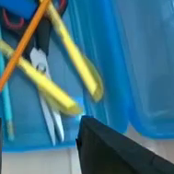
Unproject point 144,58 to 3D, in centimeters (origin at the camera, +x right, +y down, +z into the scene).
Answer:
(6.2, -3.3, 36.4)

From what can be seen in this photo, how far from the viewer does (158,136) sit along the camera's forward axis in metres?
0.328

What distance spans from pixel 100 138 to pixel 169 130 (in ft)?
0.874

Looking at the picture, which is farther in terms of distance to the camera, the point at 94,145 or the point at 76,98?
the point at 76,98

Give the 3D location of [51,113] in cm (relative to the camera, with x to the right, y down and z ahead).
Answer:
(-3.8, 2.8, 31.2)

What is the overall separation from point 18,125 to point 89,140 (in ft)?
0.718

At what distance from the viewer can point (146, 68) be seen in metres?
0.361

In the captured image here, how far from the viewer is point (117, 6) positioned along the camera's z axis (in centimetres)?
37.5

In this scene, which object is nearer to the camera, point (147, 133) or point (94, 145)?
point (94, 145)

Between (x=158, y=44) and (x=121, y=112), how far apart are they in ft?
0.364

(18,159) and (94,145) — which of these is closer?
(94,145)

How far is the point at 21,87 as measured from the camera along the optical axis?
1.030 feet

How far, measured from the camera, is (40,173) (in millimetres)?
294

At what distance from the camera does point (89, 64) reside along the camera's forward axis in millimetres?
335

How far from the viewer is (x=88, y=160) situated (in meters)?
0.096

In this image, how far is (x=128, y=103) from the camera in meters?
0.305

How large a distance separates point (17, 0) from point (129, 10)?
0.137 meters
